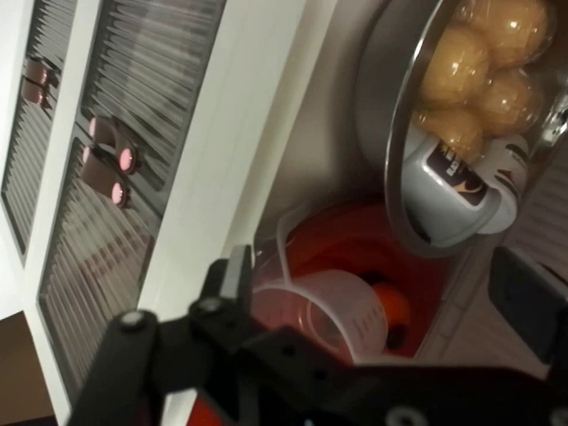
Camera distance of the metal bowl at 404,100 in centimetres? Digits only. -> 18.6
Camera distance of the point at 535,331 in centimetres? Digits only. -> 13.3
Camera distance of the jug at 352,296 in centimetres? Digits only. -> 29.4
